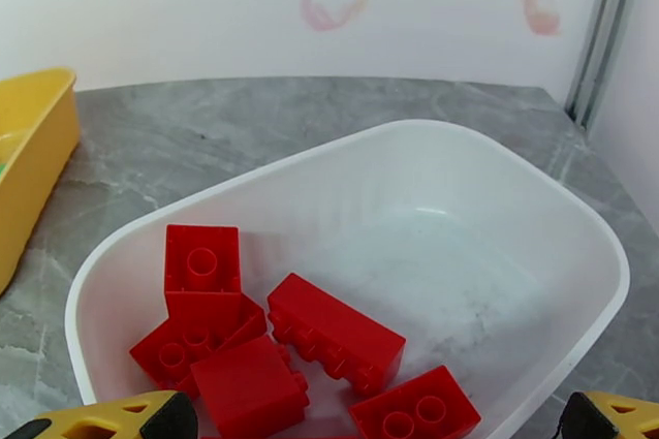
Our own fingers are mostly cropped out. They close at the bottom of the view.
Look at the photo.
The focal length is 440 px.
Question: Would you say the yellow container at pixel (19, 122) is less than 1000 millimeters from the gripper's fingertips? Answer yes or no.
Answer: Yes.

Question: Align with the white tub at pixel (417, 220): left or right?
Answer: Right.

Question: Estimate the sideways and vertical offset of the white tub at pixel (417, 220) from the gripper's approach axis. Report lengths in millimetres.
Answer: Right: 25 millimeters; down: 52 millimeters.

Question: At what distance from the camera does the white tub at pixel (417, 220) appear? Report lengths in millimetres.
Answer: 282 millimeters.

